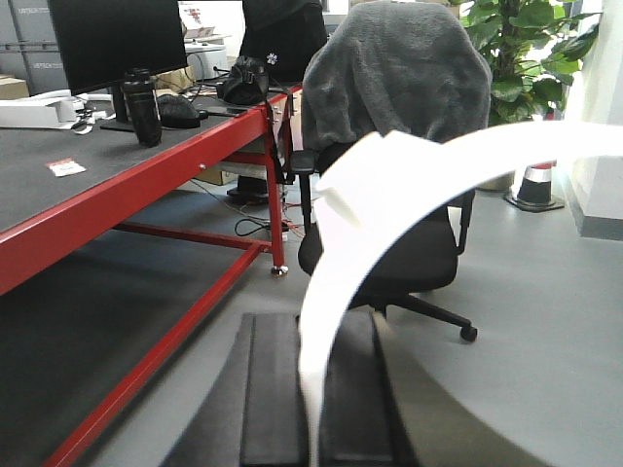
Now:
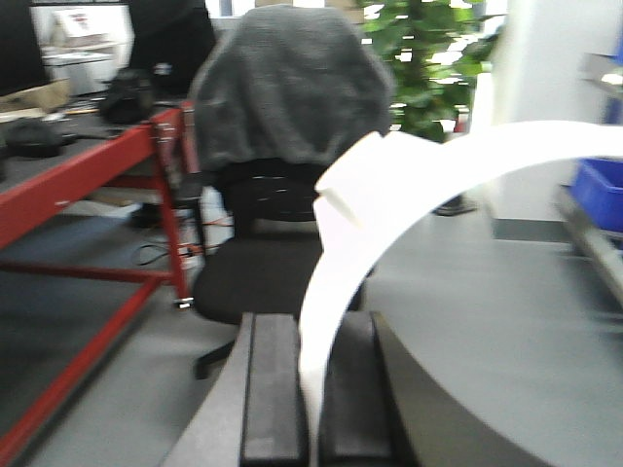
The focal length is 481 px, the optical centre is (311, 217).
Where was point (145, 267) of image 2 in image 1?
[245, 237]
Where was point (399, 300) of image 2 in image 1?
[480, 284]
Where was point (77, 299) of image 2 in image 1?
[186, 260]
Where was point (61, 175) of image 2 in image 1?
[201, 143]
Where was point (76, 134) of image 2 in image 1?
[206, 111]
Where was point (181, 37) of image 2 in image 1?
[292, 30]
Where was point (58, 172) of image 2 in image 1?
[199, 140]
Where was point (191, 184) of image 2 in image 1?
[303, 158]
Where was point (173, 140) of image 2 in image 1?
[280, 122]
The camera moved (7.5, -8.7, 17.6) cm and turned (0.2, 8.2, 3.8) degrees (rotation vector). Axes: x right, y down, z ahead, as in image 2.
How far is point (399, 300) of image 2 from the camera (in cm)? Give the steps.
Match in image 1: (480, 284)
Lens distortion: small
With the camera's turn undone = (480, 284) rotated by (-0.2, -8.2, -3.8) degrees = (410, 274)
Disparity in y = 274 − 300 = -26 px
Pixels from centre = 274 − 217 = 57 px
Depth = (focal length × move down − pixels from centre × move ahead) ÷ disparity = (481 × (-8.7) − 57 × 17.6) ÷ (-26) = (-4184.7 − 1003.2) ÷ (-26) = -5187.9 ÷ (-26) = 199.5 cm
